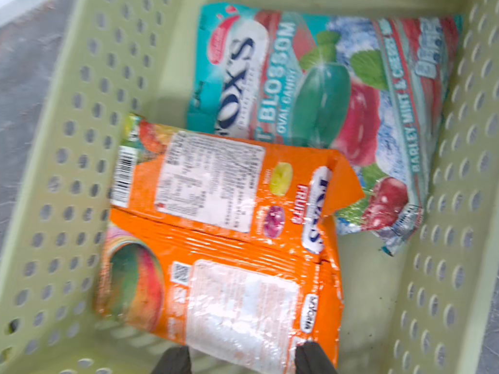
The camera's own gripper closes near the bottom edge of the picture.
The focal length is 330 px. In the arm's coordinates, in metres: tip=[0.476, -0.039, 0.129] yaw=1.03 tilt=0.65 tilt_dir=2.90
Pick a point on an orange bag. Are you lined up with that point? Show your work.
Orange bag: at (221, 281)
Where the gripper would land if it went straight down: (279, 310)
Error right in the picture ≈ -0.034 m
Error up in the picture ≈ 0.014 m
Picture right, in the arm's axes = (cos(yaw), sin(yaw)) = (cos(1.03), sin(1.03)) = (0.515, 0.857)
Picture up, in the arm's axes = (-sin(yaw), cos(yaw)) = (-0.857, 0.515)
Move = error right * picture right + error up * picture up = -0.034 * (0.515, 0.857) + 0.014 * (-0.857, 0.515) = (-0.030, -0.022) m
Target = tip + move = (0.476, -0.039) + (-0.030, -0.022) = (0.446, -0.061) m
Length of the move = sqrt((-0.030)^2 + (-0.022)^2) = 0.037 m
Lined up (within 0.02 m)? 0.037 >= 0.02, so no
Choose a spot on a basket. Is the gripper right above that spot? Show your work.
Basket: at (25, 207)
Where the gripper would land if it went straight down: (279, 310)
Error right in the picture ≈ -0.126 m
Error up in the picture ≈ 0.052 m
Picture right, in the arm's axes = (cos(yaw), sin(yaw)) = (cos(1.03), sin(1.03)) = (0.515, 0.857)
Picture up, in the arm's axes = (-sin(yaw), cos(yaw)) = (-0.857, 0.515)
Move = error right * picture right + error up * picture up = -0.126 * (0.515, 0.857) + 0.052 * (-0.857, 0.515) = (-0.109, -0.081) m
Target = tip + move = (0.476, -0.039) + (-0.109, -0.081) = (0.367, -0.120) m
Length of the move = sqrt((-0.109)^2 + (-0.081)^2) = 0.136 m
Lined up (within 0.02 m)? 0.136 >= 0.02, so no
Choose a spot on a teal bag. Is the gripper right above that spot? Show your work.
Teal bag: at (327, 76)
Where the gripper would land if it went straight down: (279, 310)
Error right in the picture ≈ 0.030 m
Error up in the picture ≈ 0.127 m
Picture right, in the arm's axes = (cos(yaw), sin(yaw)) = (cos(1.03), sin(1.03)) = (0.515, 0.857)
Picture up, in the arm's axes = (-sin(yaw), cos(yaw)) = (-0.857, 0.515)
Move = error right * picture right + error up * picture up = 0.030 * (0.515, 0.857) + 0.127 * (-0.857, 0.515) = (-0.093, 0.091) m
Target = tip + move = (0.476, -0.039) + (-0.093, 0.091) = (0.383, 0.052) m
Length of the move = sqrt((-0.093)^2 + 0.091^2) = 0.130 m
Lined up (within 0.02 m)? 0.130 >= 0.02, so no
